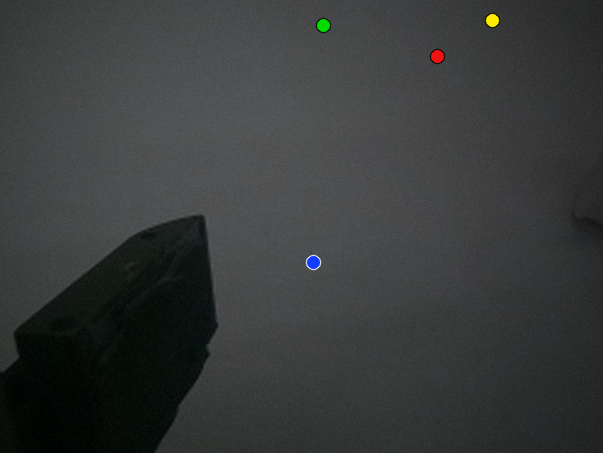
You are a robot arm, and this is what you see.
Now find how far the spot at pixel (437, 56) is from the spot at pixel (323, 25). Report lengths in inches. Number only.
1.9
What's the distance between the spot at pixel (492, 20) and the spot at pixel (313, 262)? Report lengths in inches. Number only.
5.7
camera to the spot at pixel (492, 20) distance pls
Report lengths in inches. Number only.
8.6
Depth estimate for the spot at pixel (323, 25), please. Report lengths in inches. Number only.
8.3
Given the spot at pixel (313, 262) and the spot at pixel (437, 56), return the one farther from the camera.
spot at pixel (437, 56)
